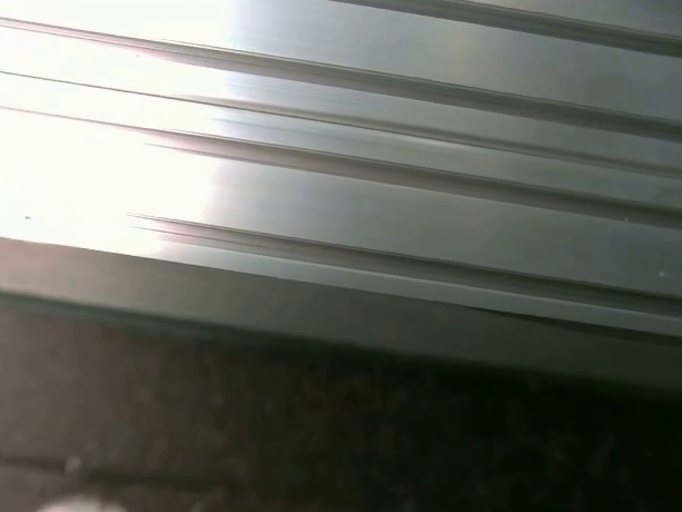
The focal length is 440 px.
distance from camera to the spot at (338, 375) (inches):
6.7
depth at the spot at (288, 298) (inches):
6.8
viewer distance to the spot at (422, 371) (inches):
6.7
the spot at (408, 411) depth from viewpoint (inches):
6.7
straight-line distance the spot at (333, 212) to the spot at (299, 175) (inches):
0.8
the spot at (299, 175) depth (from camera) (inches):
7.5
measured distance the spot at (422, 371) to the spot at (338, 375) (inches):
1.3
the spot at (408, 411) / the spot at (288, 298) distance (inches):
2.5
